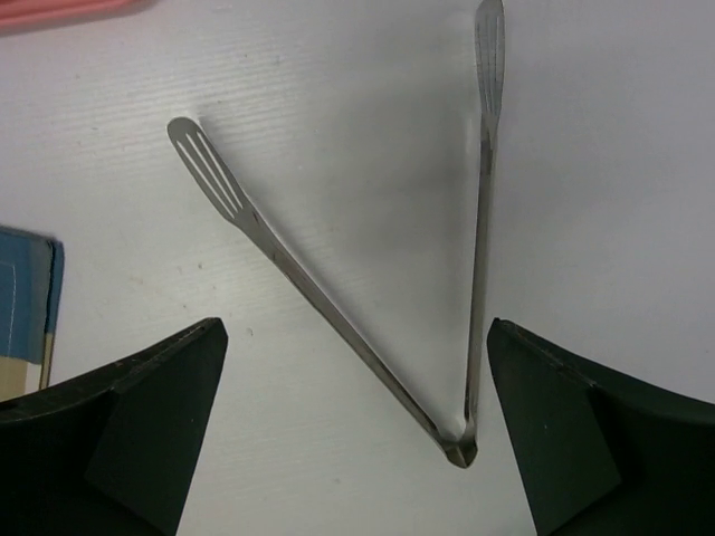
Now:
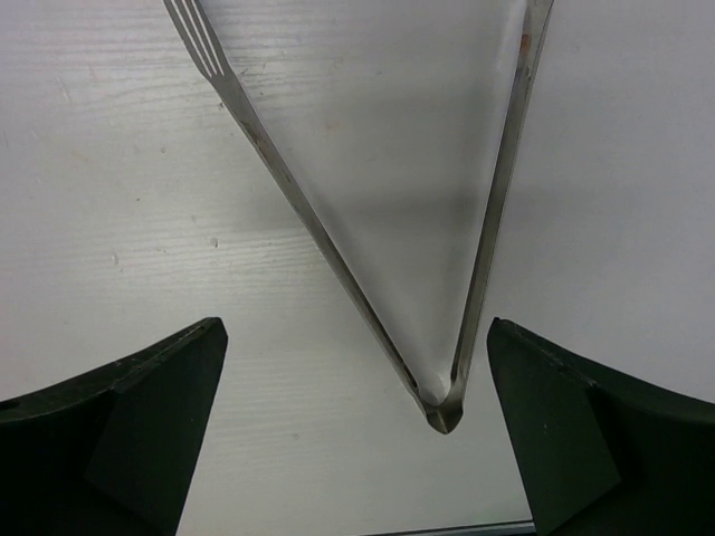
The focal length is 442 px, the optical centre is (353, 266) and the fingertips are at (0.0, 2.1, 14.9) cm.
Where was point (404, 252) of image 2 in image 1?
[409, 322]
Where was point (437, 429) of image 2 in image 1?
[456, 464]
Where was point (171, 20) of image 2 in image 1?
[193, 178]
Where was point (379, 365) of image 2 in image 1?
[400, 415]
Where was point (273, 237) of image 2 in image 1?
[295, 323]
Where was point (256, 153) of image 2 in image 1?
[276, 263]
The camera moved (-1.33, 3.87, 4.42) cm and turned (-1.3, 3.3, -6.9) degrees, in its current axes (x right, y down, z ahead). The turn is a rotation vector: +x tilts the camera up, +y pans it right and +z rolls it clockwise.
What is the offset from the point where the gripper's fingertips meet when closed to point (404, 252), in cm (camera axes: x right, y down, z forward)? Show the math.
Same point in image 1: (409, 322)
Lens distortion: small
With the camera's turn undone = (409, 322) rotated by (1.3, -3.3, 6.9) degrees = (377, 316)
Shift in y = 316 − 252 = 64 px
Pixels from centre = 316 − 266 = 50 px
Depth = (focal length × move down − pixels from centre × move ahead) / shift = (442 × 3.87 − 50 × 4.42) / 64 = (1710.54 − 221) / 64 = 1489.54 / 64 = 23.3 cm
Right of the camera = (x − centre x) × depth / focal length = (404 − 353) × 23.3 / 442 = 2.7 cm
Down from the camera = (y − centre y) × depth / focal length = (252 − 266) × 23.3 / 442 = -0.7 cm
From the fingertips = (right, down, depth) − fingertips = (2.7, -0.7, 23.3) − (0.0, 2.1, 14.9) = (2.7, -2.8, 8.4) cm
If I closed now, would that point be between the fingertips? no
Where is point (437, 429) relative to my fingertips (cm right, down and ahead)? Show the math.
Same point in image 1: (456, 464)
Lens distortion: small
With the camera's turn undone = (456, 464) rotated by (1.3, -3.3, 6.9) degrees = (405, 459)
Shift in x = 405 − 437 = -32 px
Pixels from centre = 405 − 353 = 52 px
Depth = (focal length × move right − pixels from centre × move ahead) / shift = (442 × (-1.33) − 52 × 4.42) / (-32) = (-587.86 − 229.84) / (-32) = -817.7 / (-32) = 25.6 cm
Right of the camera = (x − centre x) × depth / focal length = (437 − 353) × 25.6 / 442 = 4.9 cm
Down from the camera = (y − centre y) × depth / focal length = (429 − 266) × 25.6 / 442 = 9.4 cm
From the fingertips = (right, down, depth) − fingertips = (4.9, 9.4, 25.6) − (0.0, 2.1, 14.9) = (4.9, 7.3, 10.7) cm
If I closed now, would that point be between the fingertips? no
